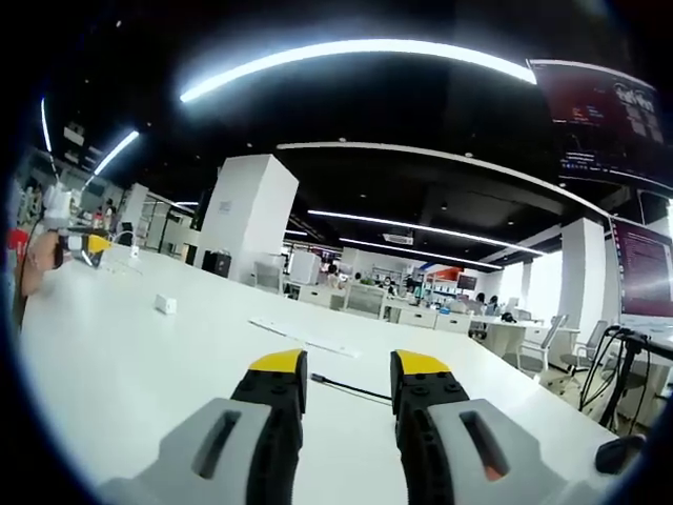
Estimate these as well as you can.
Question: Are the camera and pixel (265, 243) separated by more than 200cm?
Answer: yes

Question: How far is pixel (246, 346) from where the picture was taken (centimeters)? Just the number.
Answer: 36.8

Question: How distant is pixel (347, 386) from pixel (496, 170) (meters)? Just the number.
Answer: 3.430

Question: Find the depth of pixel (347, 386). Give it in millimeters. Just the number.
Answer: 303

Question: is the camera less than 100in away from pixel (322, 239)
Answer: no

